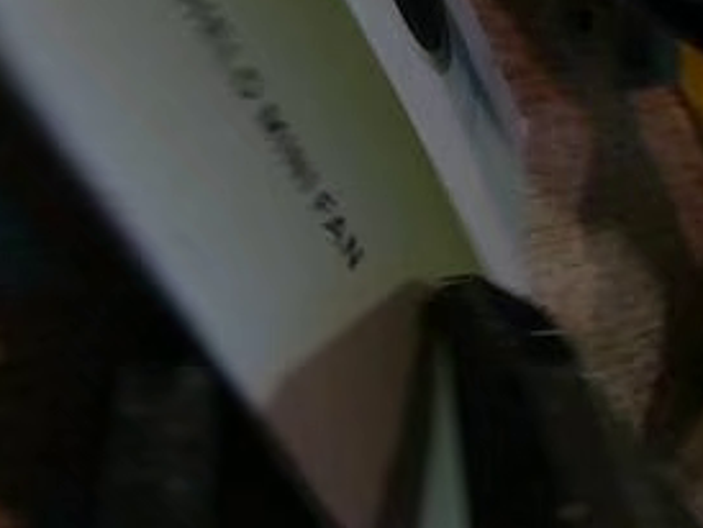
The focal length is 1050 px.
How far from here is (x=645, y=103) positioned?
223mm

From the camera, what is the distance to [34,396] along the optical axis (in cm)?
9.6

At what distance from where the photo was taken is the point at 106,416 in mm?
80

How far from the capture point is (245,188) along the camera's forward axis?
0.088 metres

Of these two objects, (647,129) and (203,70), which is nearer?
(203,70)

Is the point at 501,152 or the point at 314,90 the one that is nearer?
the point at 314,90

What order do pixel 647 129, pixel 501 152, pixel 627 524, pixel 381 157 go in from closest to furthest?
pixel 627 524
pixel 381 157
pixel 501 152
pixel 647 129

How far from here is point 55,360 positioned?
98 mm

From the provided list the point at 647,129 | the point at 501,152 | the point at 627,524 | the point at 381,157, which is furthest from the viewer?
the point at 647,129

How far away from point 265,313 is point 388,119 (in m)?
0.031

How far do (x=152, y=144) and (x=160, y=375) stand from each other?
0.018 meters

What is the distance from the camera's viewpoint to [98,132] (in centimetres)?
7.5

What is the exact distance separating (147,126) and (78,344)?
3.0 centimetres

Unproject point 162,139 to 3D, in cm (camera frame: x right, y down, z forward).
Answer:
(-1.5, -1.0, 8.0)

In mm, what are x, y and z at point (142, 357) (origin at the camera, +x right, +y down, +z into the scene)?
(-17, 7, 84)

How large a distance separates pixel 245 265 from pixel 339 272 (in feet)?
0.041

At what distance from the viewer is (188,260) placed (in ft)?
0.270

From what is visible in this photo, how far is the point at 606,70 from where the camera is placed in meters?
0.212

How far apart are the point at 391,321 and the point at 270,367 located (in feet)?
0.056

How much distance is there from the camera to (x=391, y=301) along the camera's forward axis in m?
0.102

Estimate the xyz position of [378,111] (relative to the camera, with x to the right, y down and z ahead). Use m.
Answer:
(0.003, -0.016, 0.108)

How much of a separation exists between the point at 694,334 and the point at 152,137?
15.4cm

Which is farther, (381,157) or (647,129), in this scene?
(647,129)
